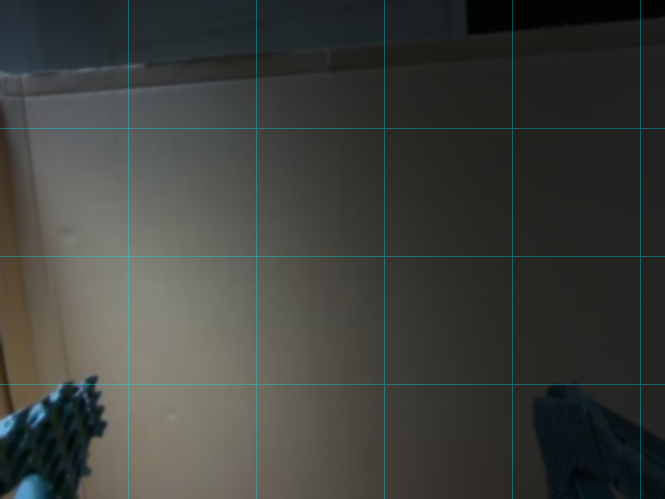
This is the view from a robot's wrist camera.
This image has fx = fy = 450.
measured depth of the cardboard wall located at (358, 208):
66 centimetres
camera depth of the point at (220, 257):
69 centimetres
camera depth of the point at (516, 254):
65 centimetres
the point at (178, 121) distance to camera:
67 centimetres
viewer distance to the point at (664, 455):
7 centimetres
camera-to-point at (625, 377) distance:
65 centimetres
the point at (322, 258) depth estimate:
68 centimetres
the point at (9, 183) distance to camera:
69 centimetres
